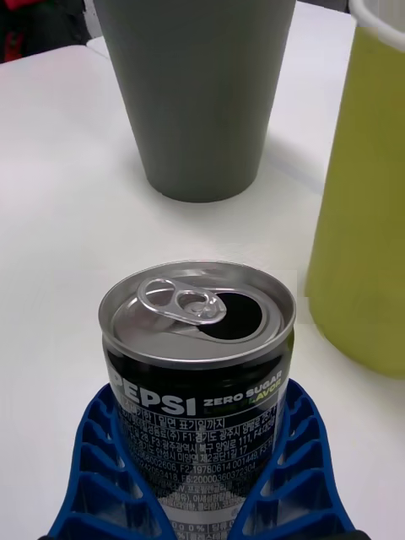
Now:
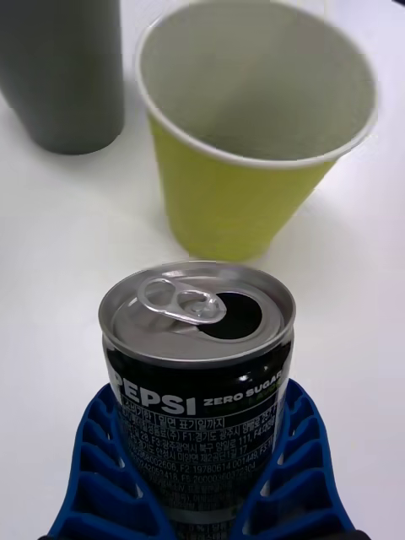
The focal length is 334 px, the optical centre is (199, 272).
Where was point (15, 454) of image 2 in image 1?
out of view
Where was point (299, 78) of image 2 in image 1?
out of view
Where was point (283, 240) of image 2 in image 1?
out of view
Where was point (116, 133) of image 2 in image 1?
[250, 183]
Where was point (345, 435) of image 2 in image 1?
out of view
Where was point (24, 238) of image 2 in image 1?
[115, 283]
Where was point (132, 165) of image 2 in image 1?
[265, 219]
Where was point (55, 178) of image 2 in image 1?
[169, 221]
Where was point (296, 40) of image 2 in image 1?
out of view
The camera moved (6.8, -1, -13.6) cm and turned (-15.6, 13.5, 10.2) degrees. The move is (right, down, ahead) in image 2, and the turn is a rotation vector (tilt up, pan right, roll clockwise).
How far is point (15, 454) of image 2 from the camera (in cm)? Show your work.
Same point in image 1: out of view, so can't triangulate
Depth ~ 33.4 cm
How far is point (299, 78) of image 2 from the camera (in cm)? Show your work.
Same point in image 1: out of view, so can't triangulate
Depth ~ 34.7 cm
